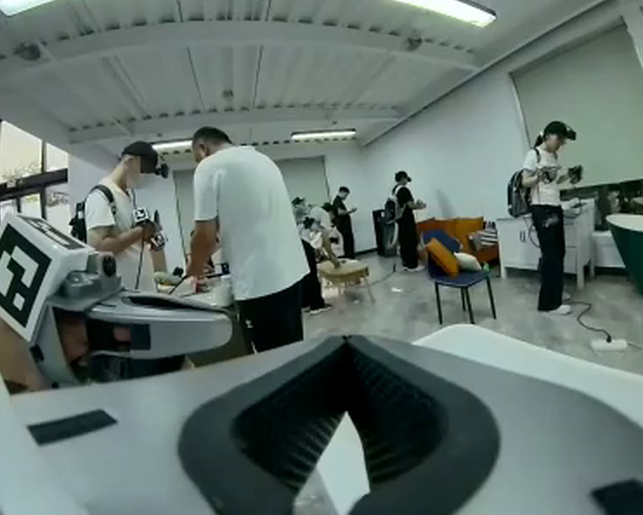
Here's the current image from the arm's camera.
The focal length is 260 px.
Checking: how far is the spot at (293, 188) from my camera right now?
Its depth is about 458.1 centimetres.
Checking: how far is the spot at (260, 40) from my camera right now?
Its depth is about 166.7 centimetres.
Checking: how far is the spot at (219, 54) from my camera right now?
Its depth is about 202.2 centimetres.
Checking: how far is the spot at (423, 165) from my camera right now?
Its depth is about 416.7 centimetres.
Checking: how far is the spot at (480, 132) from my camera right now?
Its depth is about 290.8 centimetres.
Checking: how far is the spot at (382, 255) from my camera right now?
Its depth is about 514.6 centimetres.
